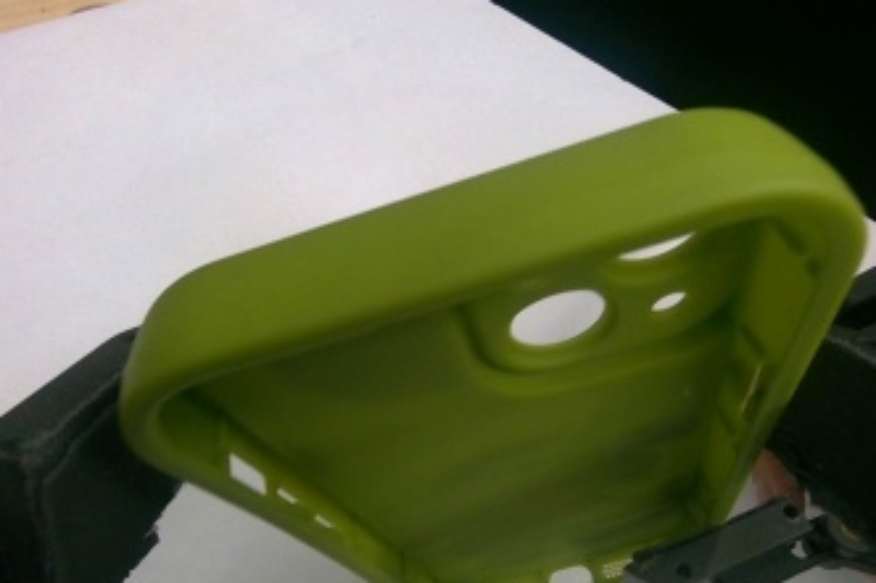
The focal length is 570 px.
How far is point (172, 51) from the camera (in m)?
0.321
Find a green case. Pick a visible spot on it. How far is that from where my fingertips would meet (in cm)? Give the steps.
Where the fingertips would meet: at (487, 330), depth ≈ 11.2 cm
Green case: at (478, 449), depth ≈ 8.8 cm
Forward = object depth − fingertip depth = 8.8 − 11.2 = -2.4 cm
Right of the fingertips ≈ -0.4 cm
Down from the fingertips ≈ 1.7 cm
Total distance = √(forward² + right² + down²) = √((-2.4)² + (-0.4)² + 1.7²) = 3.0 cm
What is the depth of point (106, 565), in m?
0.065
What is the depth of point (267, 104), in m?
0.314
